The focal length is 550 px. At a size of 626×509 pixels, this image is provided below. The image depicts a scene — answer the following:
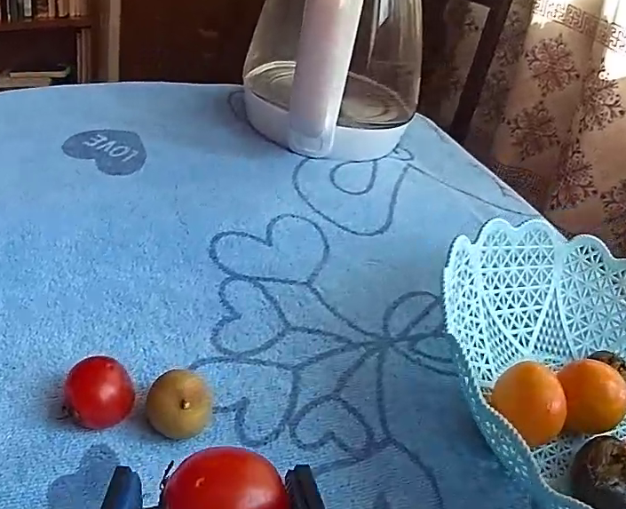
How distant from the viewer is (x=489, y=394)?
0.26 meters

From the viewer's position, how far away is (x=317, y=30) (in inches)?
13.46

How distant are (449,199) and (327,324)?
0.643ft

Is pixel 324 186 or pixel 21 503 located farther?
pixel 324 186

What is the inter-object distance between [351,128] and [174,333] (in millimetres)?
249

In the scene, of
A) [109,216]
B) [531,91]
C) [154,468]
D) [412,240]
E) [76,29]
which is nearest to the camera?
[154,468]

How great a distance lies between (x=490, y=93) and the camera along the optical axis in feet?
3.99

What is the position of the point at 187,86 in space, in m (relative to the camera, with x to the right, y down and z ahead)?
(-0.119, -0.171, 0.522)

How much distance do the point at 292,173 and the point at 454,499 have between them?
264 millimetres

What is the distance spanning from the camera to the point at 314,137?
403 mm

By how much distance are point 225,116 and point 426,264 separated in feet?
0.78

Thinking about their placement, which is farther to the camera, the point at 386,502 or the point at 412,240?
the point at 412,240

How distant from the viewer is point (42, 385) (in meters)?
0.21

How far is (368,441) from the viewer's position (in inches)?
8.93

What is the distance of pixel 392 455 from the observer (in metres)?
0.22

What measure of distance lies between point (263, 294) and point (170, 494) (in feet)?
0.62

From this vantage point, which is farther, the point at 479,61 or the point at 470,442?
the point at 479,61

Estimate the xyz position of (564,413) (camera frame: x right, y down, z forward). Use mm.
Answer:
(122, 69, 233)

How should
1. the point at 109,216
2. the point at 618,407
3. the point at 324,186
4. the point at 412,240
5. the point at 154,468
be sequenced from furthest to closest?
the point at 324,186, the point at 412,240, the point at 109,216, the point at 618,407, the point at 154,468

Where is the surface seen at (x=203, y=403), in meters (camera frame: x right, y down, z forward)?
(-0.042, 0.058, 0.204)

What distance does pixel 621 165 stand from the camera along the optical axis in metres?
0.88

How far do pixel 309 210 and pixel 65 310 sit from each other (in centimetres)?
17.6

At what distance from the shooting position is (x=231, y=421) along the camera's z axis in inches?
8.66
